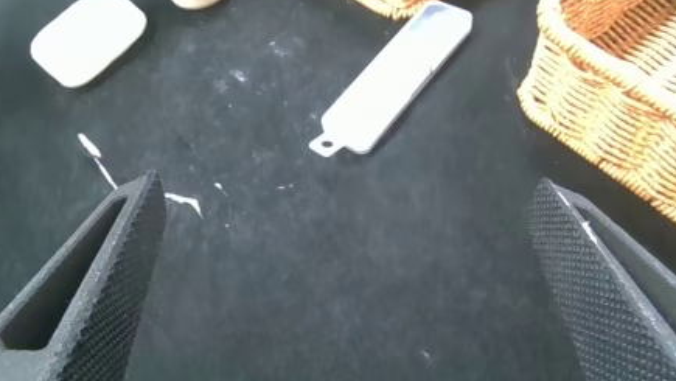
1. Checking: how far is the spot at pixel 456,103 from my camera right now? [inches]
Close to 12.9 in.
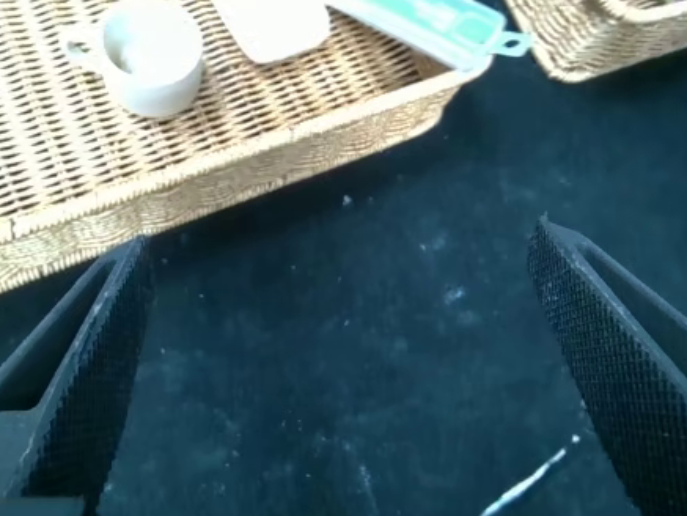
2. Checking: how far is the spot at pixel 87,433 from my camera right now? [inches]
Close to 3.2 in.
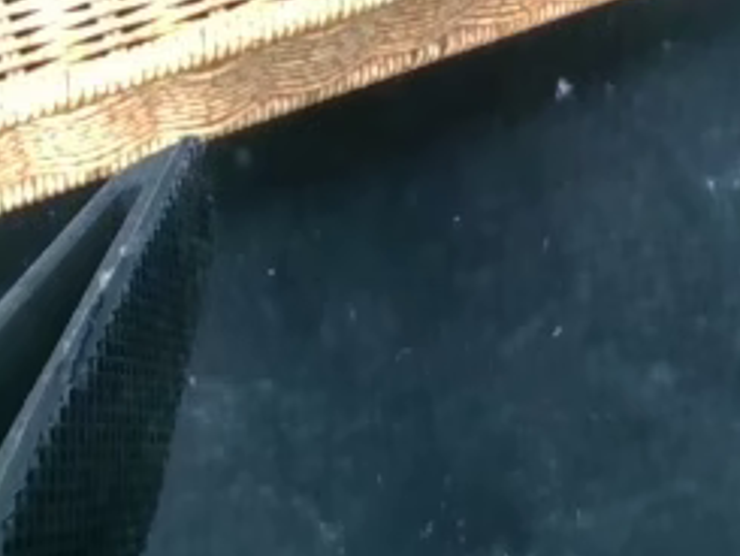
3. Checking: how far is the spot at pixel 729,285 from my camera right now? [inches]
Close to 11.7 in.
